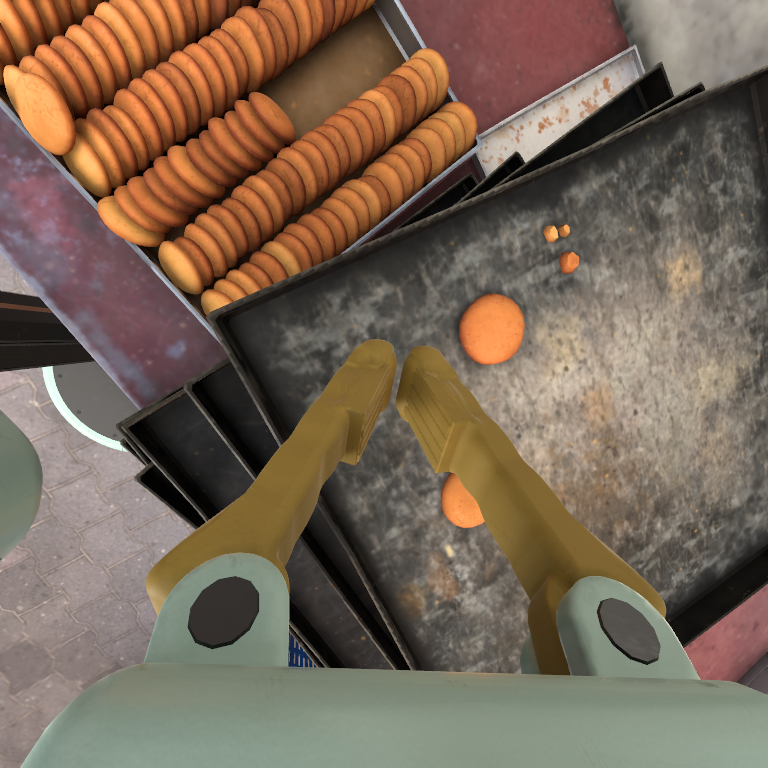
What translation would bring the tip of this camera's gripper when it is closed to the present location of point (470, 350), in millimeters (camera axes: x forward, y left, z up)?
(91, -52, 18)

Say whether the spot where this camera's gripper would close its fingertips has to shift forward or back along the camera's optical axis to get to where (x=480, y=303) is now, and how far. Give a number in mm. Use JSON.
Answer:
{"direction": "forward", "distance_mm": 88}

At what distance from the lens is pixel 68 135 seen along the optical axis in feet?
0.82

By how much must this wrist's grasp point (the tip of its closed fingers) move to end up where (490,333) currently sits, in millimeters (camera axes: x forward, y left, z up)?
(88, -65, 29)

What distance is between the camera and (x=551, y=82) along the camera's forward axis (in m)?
0.38

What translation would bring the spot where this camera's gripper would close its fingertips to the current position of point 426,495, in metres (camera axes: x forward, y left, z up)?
(0.105, -0.025, -0.082)

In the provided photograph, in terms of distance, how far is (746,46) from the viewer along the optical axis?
1.084ft

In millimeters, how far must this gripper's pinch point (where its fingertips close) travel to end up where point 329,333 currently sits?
89

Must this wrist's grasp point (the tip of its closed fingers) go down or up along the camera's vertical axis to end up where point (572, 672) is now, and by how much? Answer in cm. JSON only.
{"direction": "down", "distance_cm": 5.0}

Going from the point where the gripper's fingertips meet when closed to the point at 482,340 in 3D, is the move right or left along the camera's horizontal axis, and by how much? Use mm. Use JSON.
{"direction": "right", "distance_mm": 59}

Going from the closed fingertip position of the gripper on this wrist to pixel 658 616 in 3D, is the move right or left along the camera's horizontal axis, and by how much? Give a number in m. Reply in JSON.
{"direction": "right", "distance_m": 0.043}

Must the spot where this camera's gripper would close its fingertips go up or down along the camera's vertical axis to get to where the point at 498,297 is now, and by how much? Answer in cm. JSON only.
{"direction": "up", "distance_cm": 5.3}

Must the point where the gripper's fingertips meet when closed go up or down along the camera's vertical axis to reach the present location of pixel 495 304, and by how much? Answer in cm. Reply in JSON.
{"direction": "up", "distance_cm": 4.8}

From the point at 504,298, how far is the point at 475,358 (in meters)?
0.04

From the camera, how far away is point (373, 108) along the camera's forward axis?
0.992ft

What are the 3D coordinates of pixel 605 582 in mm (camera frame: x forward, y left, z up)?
(63, -41, -36)

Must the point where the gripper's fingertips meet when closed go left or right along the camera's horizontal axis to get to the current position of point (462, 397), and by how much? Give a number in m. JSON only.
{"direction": "right", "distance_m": 0.021}

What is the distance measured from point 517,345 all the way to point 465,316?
0.04m

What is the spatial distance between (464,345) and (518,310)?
1.71 inches

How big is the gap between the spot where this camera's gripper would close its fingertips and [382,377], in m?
0.02
